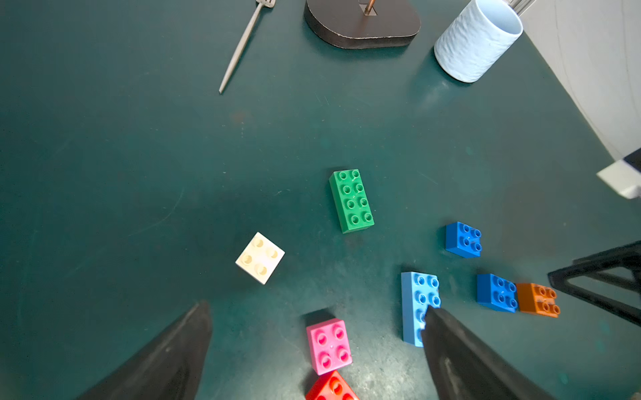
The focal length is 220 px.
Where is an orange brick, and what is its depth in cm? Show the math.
Pixel: (538, 299)
Edge pixels: (535, 314), (540, 285)
Span in pixels = √((540 − 535)² + (314 − 285)²) = 29 px
True span ≈ 3.2 cm
Depth = focal length × true span / span in pixels = 220 × 3.2 / 29 = 24.3 cm
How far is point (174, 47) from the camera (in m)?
0.272
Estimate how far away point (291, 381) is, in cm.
19.1
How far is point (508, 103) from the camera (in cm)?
41.5
